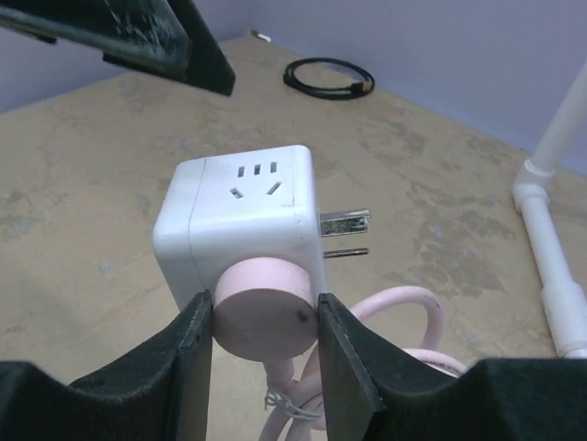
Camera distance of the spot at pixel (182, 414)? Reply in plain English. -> The z-distance from the camera to the spot at pixel (182, 414) is 83 millimeters.
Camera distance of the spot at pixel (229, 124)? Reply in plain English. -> The z-distance from the camera to the spot at pixel (229, 124) is 608 millimeters.
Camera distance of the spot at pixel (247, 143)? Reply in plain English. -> The z-distance from the camera to the spot at pixel (247, 143) is 580 millimeters.
